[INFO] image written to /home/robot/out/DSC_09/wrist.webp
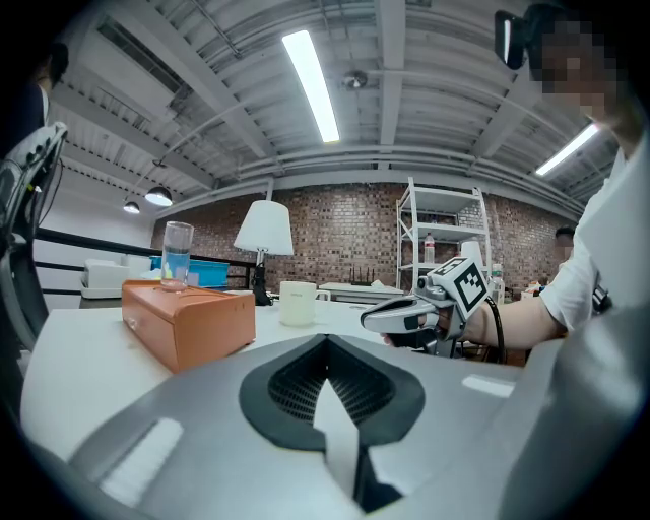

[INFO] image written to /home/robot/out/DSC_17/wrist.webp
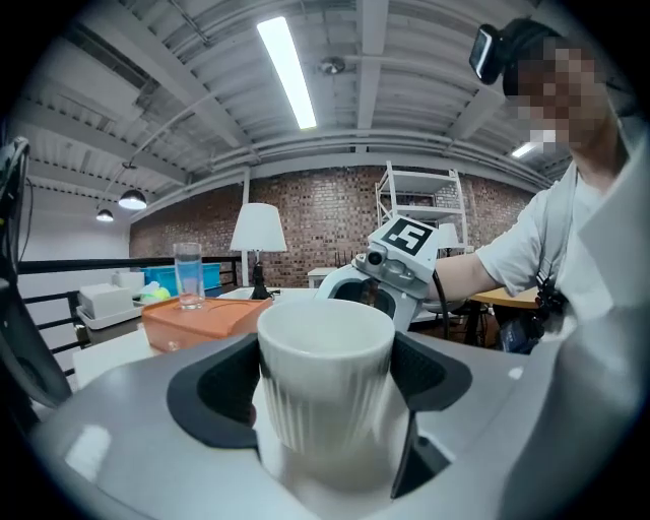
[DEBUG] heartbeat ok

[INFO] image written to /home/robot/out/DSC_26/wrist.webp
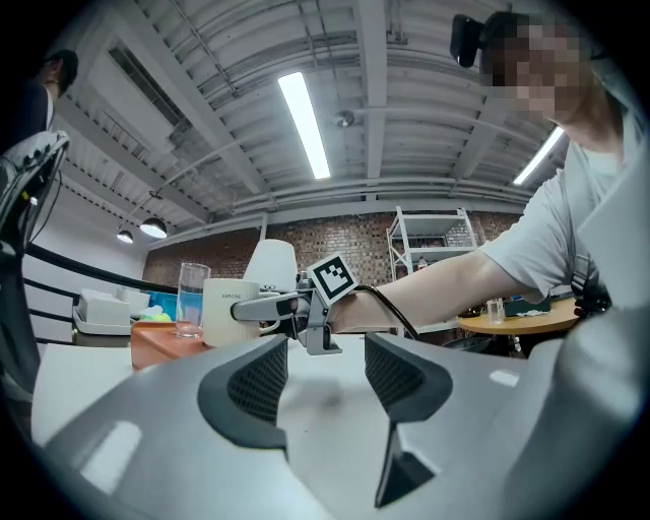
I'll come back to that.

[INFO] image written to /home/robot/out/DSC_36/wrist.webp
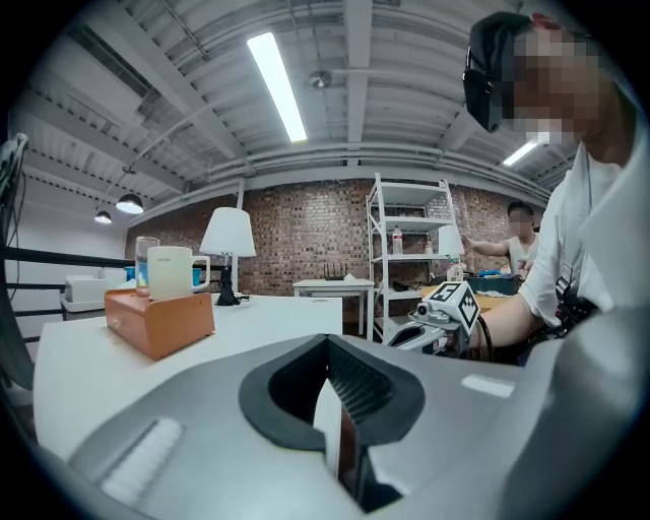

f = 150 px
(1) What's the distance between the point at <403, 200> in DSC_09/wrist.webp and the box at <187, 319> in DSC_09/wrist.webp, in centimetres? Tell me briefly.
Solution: Around 232 cm, point to point.
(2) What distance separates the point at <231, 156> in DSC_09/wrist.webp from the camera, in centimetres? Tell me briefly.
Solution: Around 230 cm.
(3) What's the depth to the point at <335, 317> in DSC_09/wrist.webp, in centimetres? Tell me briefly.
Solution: Estimated at 44 cm.
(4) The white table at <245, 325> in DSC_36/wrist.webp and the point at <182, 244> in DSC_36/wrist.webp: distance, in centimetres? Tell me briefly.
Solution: Looks like 374 cm.
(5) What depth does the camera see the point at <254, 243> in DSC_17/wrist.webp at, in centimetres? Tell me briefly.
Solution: 49 cm.
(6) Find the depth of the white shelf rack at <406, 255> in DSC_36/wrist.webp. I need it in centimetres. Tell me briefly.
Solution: Estimated at 153 cm.
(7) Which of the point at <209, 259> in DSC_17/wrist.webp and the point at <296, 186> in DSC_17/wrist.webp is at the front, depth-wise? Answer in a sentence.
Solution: It's the point at <209, 259> in DSC_17/wrist.webp.
